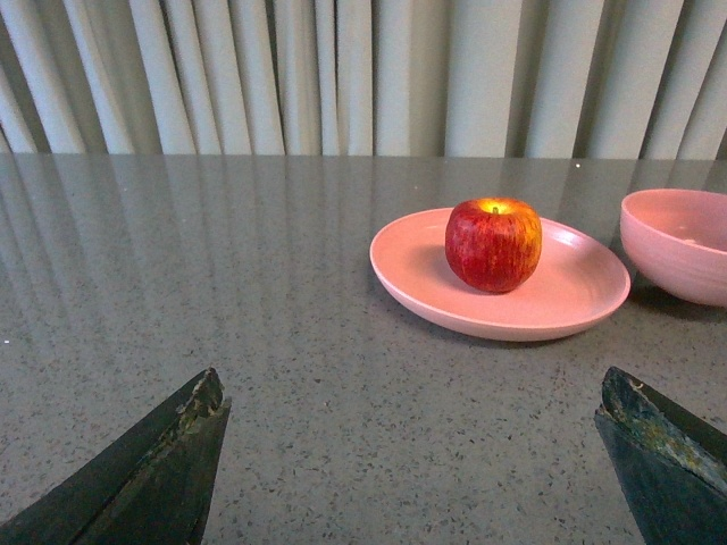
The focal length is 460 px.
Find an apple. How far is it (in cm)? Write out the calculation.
Position in the image: (493, 235)
Endpoints: (445, 245), (541, 245)
Apparent size = 541 - 445 = 96 px
Actual size ≈ 6.7 cm
Distance from the camera = focal length * actual size / apparent size = 460 * 6.7 / 96 = 32.1 cm
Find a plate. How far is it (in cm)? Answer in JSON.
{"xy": [579, 284], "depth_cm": 35.3}
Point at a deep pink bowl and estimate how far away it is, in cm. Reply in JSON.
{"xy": [652, 237], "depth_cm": 30.7}
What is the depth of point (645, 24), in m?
0.61
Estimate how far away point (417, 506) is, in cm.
19.9
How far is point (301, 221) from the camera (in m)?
0.48
